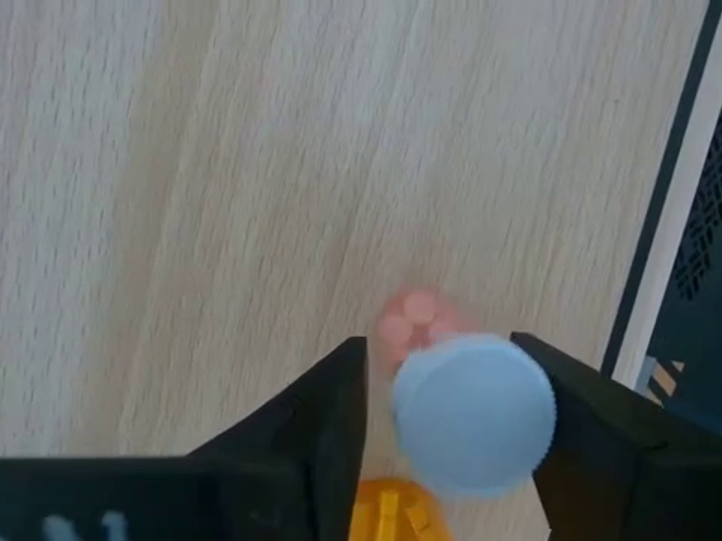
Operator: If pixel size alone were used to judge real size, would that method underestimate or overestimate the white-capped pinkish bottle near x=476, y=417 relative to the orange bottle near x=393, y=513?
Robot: overestimate
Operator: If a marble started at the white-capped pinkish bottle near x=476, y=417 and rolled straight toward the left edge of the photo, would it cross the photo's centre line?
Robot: yes
